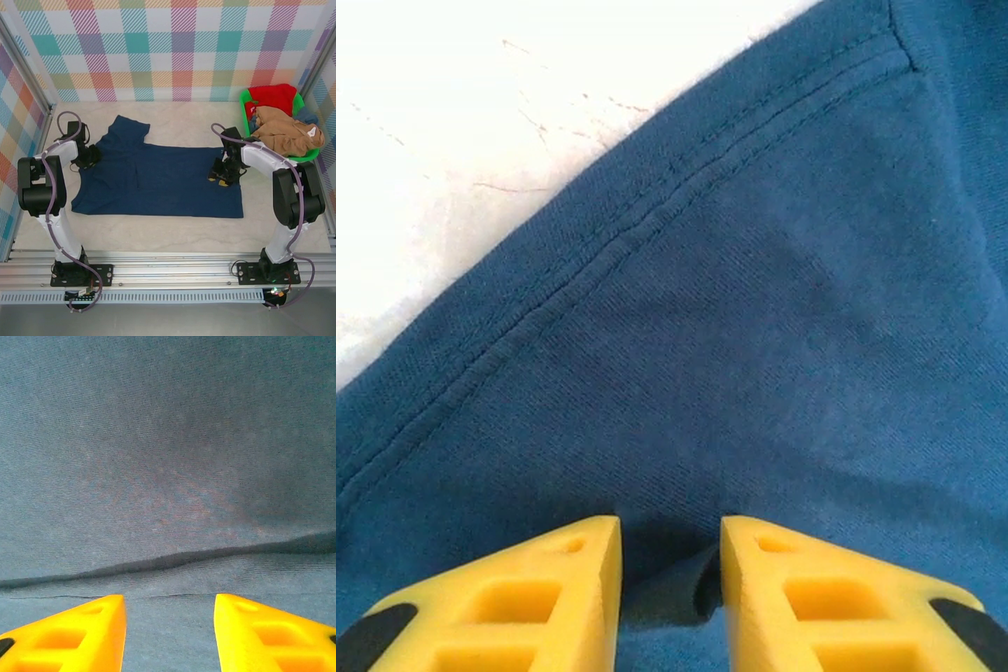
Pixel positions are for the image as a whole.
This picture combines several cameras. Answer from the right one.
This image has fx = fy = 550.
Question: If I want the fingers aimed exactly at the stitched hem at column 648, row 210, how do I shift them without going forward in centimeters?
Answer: 0.4cm to the left; 5.1cm up

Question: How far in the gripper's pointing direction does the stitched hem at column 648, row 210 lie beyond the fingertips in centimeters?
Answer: Approximately 2.4cm

